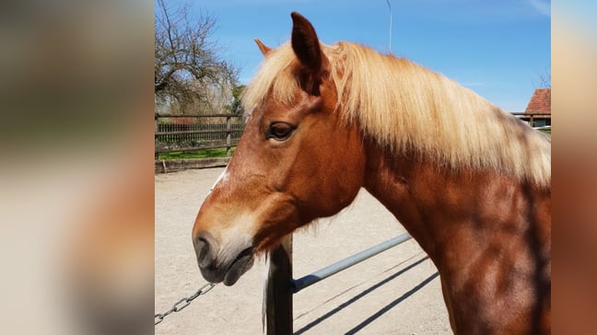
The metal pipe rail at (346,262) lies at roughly 1614 mm from the camera.
